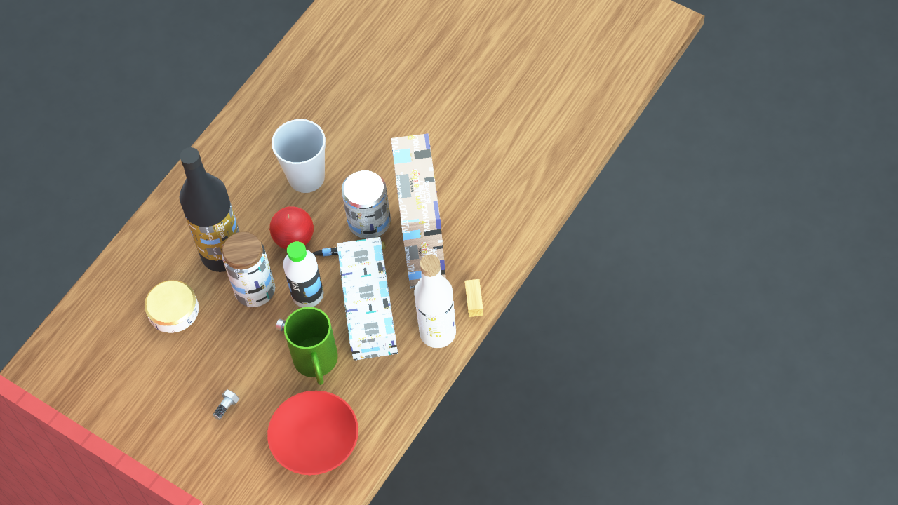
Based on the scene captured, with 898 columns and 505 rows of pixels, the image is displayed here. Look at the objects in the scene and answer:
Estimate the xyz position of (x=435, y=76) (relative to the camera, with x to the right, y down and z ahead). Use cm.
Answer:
(-2.5, -31.6, 285.6)

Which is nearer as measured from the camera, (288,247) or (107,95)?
(288,247)

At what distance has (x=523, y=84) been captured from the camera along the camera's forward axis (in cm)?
283.9

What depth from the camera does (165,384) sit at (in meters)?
2.577

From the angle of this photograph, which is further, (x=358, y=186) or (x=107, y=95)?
(x=107, y=95)

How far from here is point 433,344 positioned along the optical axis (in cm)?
257.5

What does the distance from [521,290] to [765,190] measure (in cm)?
63.5

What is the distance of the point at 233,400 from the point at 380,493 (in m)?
0.950

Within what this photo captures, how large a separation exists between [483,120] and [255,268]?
0.525 meters

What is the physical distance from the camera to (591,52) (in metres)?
2.867

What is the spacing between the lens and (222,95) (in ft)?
12.991

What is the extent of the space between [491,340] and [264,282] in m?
1.092

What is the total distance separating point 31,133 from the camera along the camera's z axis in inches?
154.67

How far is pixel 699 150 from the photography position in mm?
3817

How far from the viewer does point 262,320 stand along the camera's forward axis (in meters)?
2.626

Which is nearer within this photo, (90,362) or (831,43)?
(90,362)

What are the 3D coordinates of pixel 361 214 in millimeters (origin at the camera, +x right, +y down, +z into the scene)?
(-144, -62, 2621)

